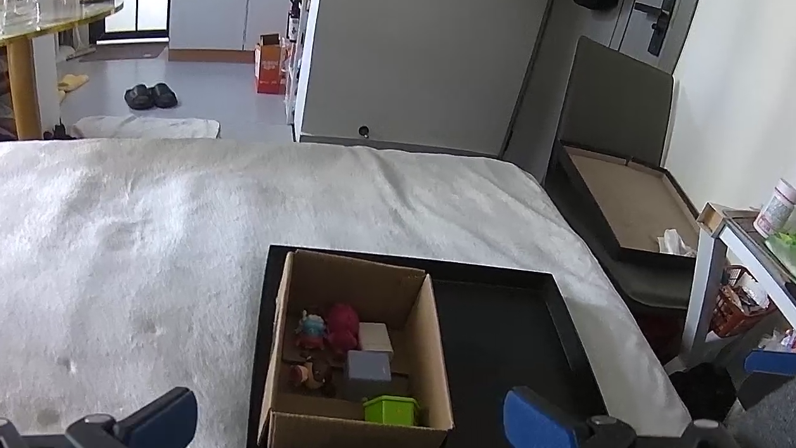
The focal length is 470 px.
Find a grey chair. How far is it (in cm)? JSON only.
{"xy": [617, 110], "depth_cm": 100.1}
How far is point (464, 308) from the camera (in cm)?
61.4
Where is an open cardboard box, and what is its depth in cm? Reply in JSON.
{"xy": [294, 436], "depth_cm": 36.1}
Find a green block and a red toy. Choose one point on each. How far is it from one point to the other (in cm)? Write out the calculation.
Green block: pixel (391, 409), depth ≈ 41.1 cm
Red toy: pixel (343, 327), depth ≈ 49.8 cm
Offset across the image ≈ 7.9 cm
Depth offset = 49.8 − 41.1 = 8.7 cm
Total distance = √(offset across the image² + depth offset²) = √(7.9² + 8.7²) = 11.8 cm
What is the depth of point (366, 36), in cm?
158.7
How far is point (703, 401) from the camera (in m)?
0.788
